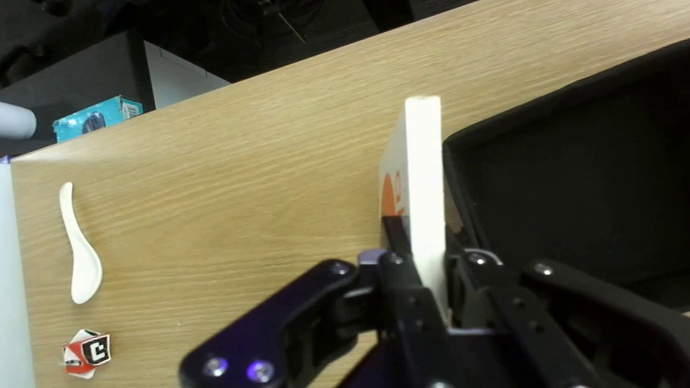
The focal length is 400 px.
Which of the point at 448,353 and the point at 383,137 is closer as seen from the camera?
the point at 448,353

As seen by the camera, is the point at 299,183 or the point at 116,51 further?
the point at 116,51

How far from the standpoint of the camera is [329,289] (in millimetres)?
110

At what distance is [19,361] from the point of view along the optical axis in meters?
0.483

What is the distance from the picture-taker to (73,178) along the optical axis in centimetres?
46.0

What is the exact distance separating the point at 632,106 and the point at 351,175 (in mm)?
215

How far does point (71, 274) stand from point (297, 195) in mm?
302

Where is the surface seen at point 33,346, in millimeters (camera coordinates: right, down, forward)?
(-377, 183, 480)

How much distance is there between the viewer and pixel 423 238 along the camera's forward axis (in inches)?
5.63

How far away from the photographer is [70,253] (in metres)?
0.460

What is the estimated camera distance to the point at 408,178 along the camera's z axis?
0.145 m

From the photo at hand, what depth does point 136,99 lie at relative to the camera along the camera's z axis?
0.740 metres

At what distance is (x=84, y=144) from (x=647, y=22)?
549 millimetres

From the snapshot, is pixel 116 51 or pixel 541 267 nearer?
pixel 541 267

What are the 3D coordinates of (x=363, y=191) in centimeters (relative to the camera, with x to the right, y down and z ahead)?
(1.6, -0.4, 35.0)

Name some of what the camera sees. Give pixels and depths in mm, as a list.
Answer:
- black box (582,184): 291 mm
- book (426,162): 144 mm
- white spoon (83,258): 441 mm

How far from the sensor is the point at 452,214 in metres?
0.303

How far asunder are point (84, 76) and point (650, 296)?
94.3 centimetres
